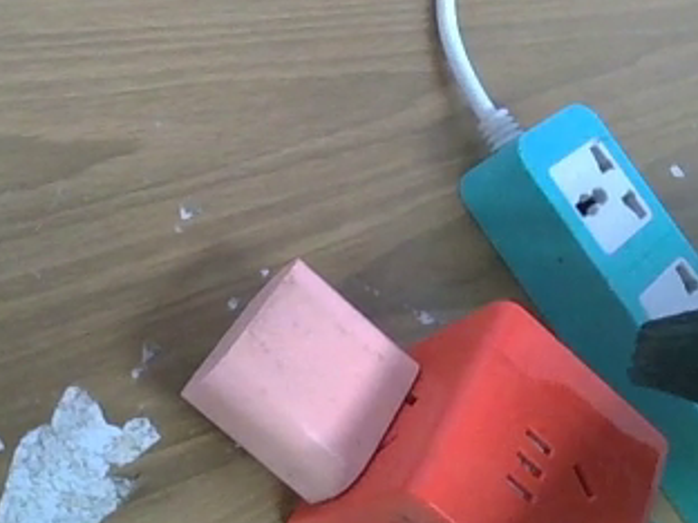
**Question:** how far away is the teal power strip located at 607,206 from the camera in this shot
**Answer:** ~29.5 cm.

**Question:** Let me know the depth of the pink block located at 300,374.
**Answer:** ~20.5 cm.

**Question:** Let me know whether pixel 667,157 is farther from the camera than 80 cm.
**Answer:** No.

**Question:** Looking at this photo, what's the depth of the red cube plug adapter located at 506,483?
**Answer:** ~19.4 cm.

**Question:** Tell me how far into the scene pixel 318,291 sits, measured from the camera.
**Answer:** ~21.6 cm.

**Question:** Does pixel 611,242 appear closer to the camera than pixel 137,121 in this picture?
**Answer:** No.

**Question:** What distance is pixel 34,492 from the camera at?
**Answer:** ~19.8 cm.

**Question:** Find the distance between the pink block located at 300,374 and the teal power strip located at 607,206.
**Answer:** ~13.9 cm.

